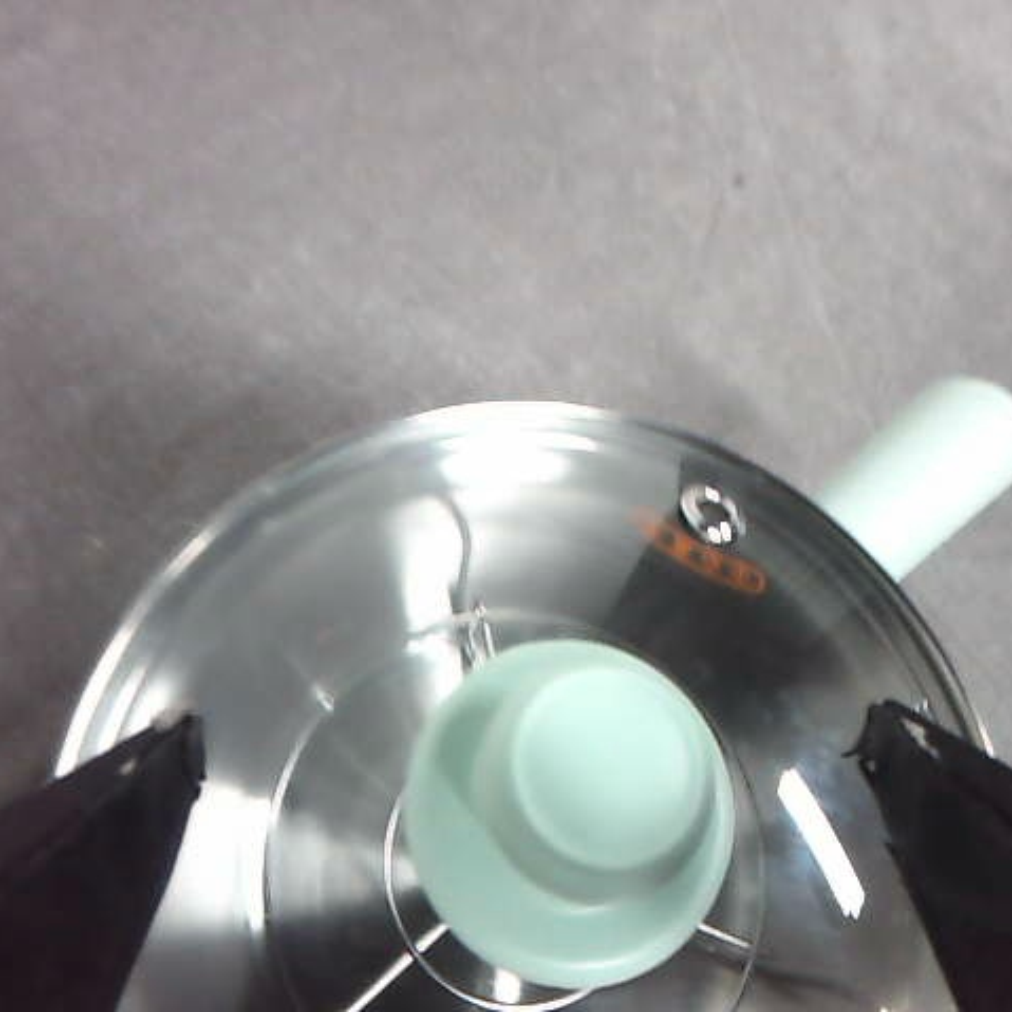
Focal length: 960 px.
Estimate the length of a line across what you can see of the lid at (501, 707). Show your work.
Physical size ~ 15.6 cm
Edge pixels: (79, 707), (968, 707)
Apparent size = 968 - 79 = 889 px
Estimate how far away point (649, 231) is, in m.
0.409
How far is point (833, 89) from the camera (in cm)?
46.3
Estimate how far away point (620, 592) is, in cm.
21.3
